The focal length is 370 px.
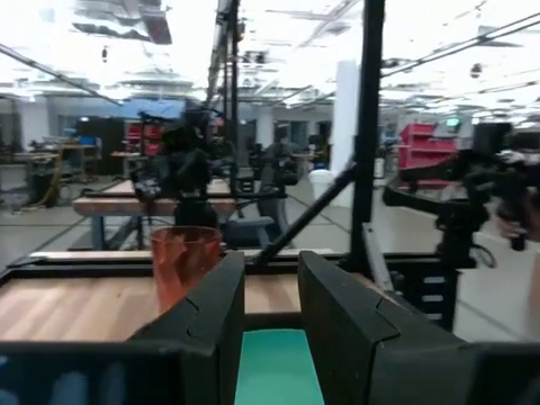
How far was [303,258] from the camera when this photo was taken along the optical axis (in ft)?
0.33

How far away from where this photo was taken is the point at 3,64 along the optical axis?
5098mm

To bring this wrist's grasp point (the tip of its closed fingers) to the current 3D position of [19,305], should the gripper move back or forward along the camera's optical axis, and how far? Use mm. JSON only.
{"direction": "forward", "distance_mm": 473}

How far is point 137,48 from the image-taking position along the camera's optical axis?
5.26 m

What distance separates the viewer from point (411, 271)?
0.82 meters

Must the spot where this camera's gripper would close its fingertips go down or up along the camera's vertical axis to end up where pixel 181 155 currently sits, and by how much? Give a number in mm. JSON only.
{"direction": "up", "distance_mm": 100}

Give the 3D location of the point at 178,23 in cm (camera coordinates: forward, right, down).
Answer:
(473.0, -121.2, -236.9)

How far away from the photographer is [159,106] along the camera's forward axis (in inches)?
214.21

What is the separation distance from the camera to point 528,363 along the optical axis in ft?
0.12

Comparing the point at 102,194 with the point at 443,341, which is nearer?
the point at 443,341

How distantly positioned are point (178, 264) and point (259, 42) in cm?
530.4

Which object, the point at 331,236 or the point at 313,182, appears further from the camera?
the point at 313,182

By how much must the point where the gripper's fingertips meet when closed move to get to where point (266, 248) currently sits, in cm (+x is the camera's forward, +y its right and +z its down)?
(67.4, -1.1, 7.8)

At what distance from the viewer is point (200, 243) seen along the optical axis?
432mm

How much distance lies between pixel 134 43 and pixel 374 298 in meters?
6.01

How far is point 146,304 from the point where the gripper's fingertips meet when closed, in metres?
0.57

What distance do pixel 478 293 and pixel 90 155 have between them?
5231mm

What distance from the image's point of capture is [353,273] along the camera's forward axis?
2.622 feet

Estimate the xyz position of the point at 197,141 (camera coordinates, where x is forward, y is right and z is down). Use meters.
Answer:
(0.620, -0.125, -0.105)

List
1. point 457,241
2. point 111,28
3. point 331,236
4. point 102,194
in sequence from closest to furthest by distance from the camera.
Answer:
point 457,241
point 102,194
point 331,236
point 111,28

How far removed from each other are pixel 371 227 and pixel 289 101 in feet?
16.91

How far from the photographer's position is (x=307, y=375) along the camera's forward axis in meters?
0.43

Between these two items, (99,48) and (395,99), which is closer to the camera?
(99,48)

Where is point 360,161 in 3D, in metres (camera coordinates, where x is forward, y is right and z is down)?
(0.780, 0.188, -0.086)

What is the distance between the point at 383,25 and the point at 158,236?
23.51 inches

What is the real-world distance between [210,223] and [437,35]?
18.678 ft

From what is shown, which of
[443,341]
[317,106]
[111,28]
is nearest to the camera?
[443,341]
